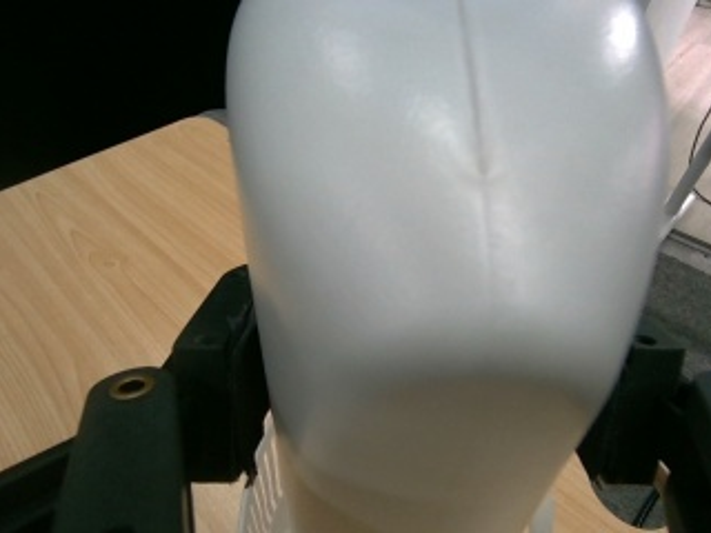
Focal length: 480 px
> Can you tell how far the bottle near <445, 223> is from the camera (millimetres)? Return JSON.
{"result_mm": 53}
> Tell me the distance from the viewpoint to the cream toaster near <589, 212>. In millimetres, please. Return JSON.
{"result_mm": null}
